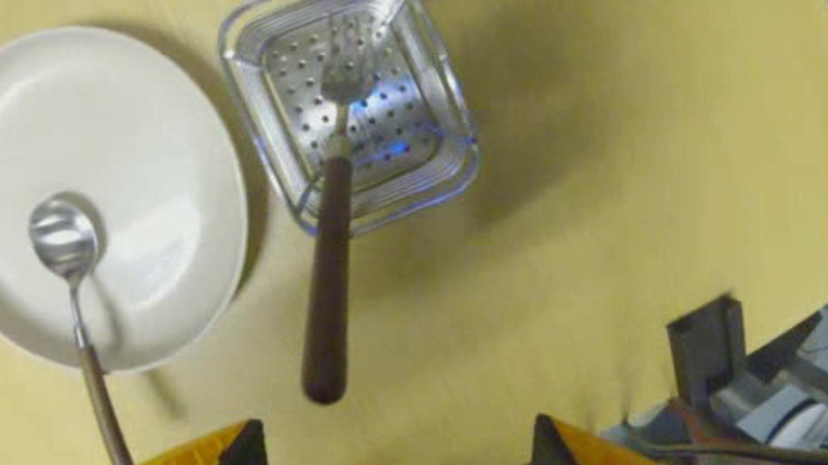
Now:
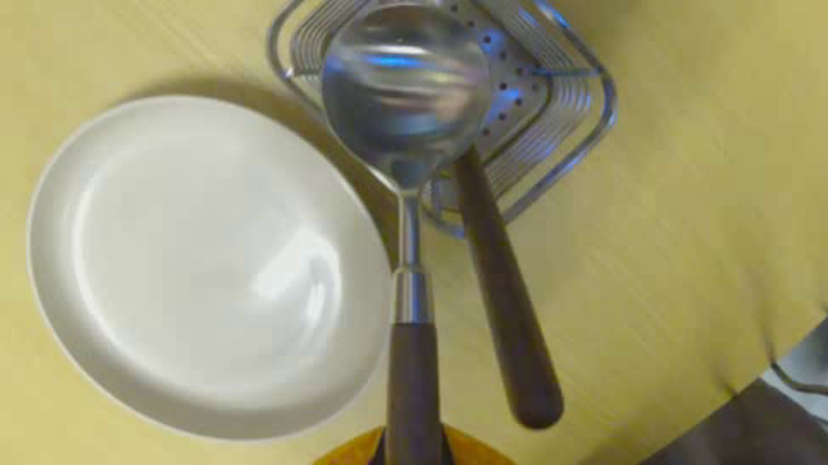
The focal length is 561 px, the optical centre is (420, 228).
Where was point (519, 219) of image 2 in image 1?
[362, 238]
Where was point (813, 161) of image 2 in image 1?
[648, 283]
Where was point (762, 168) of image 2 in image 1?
[592, 265]
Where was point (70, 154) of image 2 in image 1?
[15, 58]
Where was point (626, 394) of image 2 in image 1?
[401, 427]
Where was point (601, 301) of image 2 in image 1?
[405, 336]
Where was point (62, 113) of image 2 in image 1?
[24, 20]
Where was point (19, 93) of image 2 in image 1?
out of view
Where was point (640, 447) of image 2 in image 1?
out of view
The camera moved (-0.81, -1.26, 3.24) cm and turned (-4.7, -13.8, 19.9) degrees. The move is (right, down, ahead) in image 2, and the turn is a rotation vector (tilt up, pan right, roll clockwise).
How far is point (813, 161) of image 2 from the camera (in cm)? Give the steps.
Match in image 1: (648, 283)
Lens distortion: too large to triangulate
Estimated depth ≈ 26.5 cm
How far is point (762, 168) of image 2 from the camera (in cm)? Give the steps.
Match in image 1: (592, 265)
Lens distortion: too large to triangulate
Estimated depth ≈ 26.7 cm
